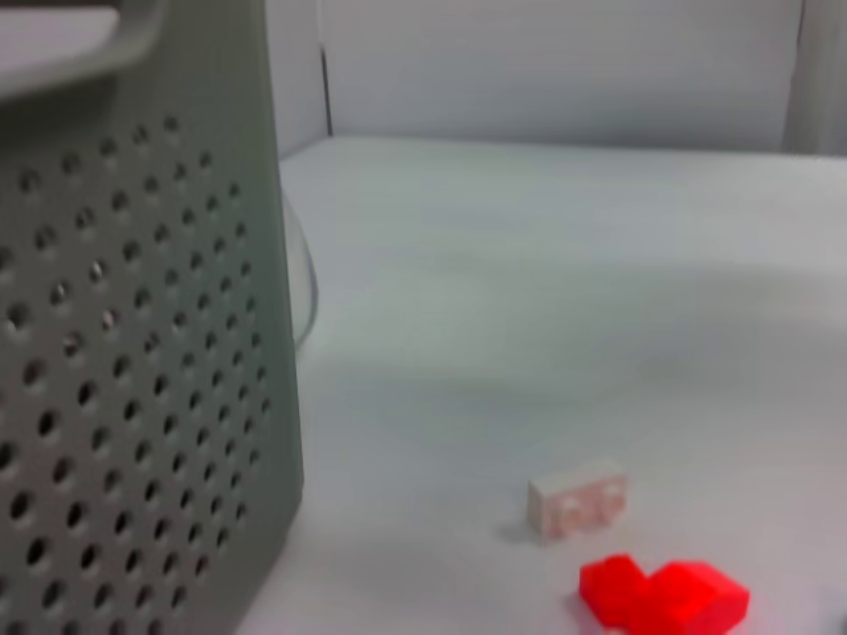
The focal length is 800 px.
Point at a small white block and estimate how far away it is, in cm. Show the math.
Location: (576, 500)
Edges: (527, 516), (626, 487)
Apparent size = sqrt((626 - 527)^2 + (516 - 487)^2) = 103 px
Physical size: about 3.3 cm
Distance from the camera = focal length * physical size / apparent size = 800 * 3.3 / 103 = 25.6 cm
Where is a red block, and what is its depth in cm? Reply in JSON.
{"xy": [661, 597], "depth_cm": 20.9}
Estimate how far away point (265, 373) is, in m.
0.217
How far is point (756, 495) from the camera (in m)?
0.270
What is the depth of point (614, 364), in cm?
34.9
